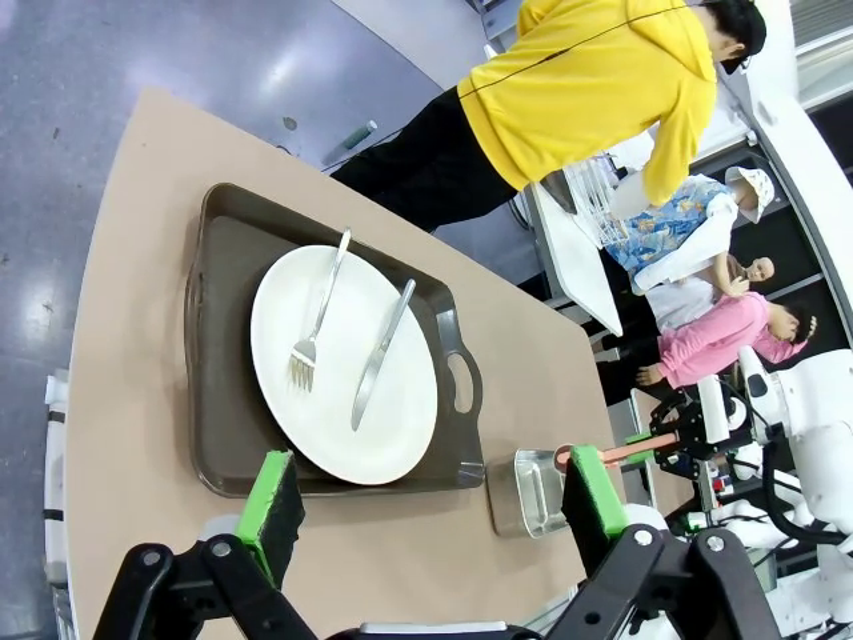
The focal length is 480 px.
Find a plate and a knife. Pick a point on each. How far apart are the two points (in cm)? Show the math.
Plate: pixel (377, 454), depth ≈ 47.6 cm
Knife: pixel (375, 363), depth ≈ 52.3 cm
Gap across the image ≈ 8.9 cm
Depth gap = 52.3 - 47.6 = 4.7 cm
Straight-line distance = √(gap across the image² + depth gap²) = √(8.9² + 4.7²) = 10.1 cm
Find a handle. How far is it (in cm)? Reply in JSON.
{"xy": [348, 234], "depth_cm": 51.6}
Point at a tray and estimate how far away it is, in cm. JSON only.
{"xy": [247, 232], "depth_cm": 45.7}
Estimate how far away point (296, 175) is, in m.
0.553
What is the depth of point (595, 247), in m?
1.846
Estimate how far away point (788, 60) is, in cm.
311.7
